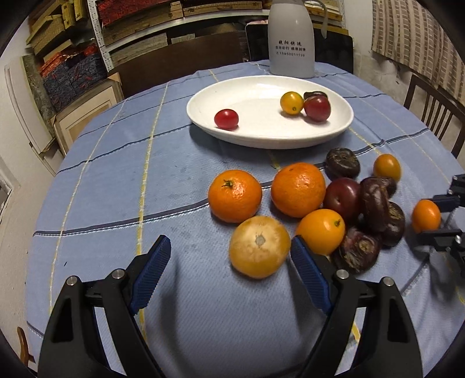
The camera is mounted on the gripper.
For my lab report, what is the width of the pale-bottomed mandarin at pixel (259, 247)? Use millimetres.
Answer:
approximately 39mm
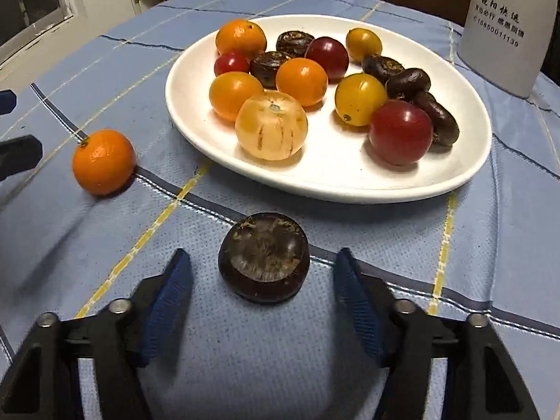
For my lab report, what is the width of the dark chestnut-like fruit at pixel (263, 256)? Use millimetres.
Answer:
approximately 41mm
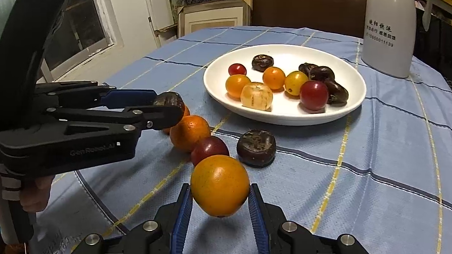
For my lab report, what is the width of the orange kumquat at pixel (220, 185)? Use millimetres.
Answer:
approximately 35mm
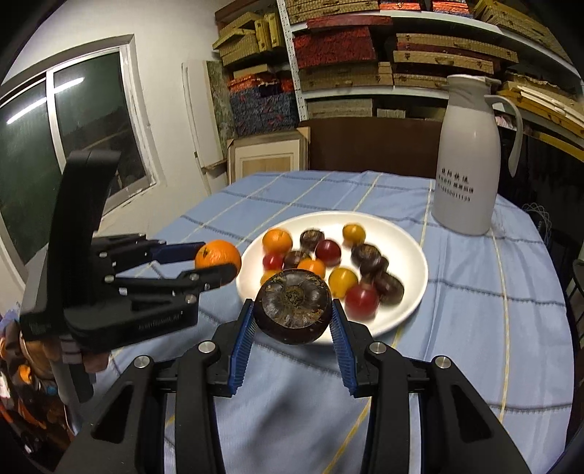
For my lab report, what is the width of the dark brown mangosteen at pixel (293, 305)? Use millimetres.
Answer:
approximately 39mm
